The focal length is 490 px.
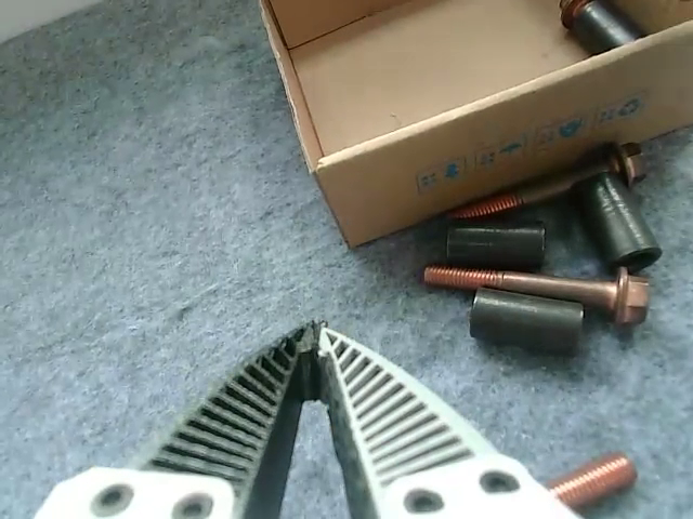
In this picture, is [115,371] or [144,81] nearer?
[115,371]

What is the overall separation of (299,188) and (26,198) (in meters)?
0.18

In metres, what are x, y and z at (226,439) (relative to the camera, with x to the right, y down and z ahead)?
(-0.022, 0.033, 0.090)

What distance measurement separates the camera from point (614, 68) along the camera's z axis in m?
0.16

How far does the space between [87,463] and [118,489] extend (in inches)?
5.91

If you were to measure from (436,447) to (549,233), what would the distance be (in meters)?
0.13

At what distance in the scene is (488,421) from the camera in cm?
16.3

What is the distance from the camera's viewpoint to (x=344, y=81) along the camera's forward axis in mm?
261

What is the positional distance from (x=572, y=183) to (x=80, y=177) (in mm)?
263

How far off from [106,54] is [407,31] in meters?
0.22

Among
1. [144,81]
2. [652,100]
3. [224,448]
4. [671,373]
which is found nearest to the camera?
[224,448]

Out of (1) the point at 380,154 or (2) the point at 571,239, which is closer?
(1) the point at 380,154

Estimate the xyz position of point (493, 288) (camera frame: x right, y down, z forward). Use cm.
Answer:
(5.3, 1.1, 17.8)

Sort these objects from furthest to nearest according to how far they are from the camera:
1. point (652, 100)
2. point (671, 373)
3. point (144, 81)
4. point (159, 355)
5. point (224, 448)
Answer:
point (144, 81)
point (159, 355)
point (652, 100)
point (671, 373)
point (224, 448)

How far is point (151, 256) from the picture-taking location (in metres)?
0.24

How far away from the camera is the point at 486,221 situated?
7.28 inches

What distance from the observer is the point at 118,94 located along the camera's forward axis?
0.32 meters

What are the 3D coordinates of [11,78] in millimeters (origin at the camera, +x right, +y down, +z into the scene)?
(-256, -138, 372)

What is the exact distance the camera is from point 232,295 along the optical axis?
0.711 feet

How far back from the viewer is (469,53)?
245mm

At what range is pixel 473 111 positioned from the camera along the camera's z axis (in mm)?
160

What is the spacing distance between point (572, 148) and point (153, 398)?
19.5 cm

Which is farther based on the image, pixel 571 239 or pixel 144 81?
pixel 144 81
